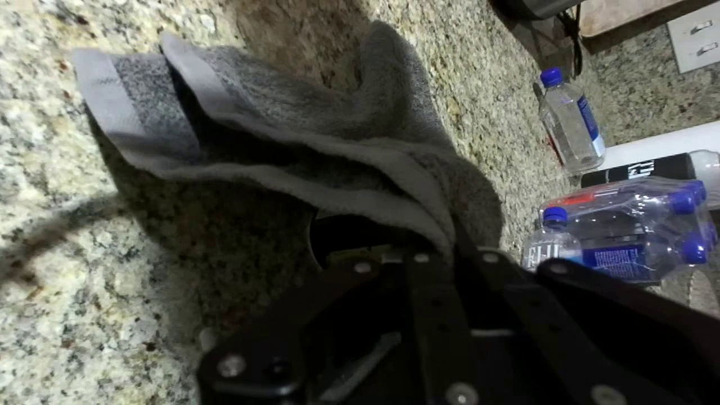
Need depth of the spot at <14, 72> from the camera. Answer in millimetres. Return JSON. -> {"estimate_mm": 208}
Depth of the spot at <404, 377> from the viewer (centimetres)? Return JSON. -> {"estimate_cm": 8.4}
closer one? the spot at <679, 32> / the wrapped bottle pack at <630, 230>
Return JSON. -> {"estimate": "wrapped bottle pack at <630, 230>"}
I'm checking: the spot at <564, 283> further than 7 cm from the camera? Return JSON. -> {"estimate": true}
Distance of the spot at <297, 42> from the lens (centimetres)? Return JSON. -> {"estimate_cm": 34.5}
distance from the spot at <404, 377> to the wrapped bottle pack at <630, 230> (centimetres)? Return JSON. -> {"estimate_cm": 55.0}
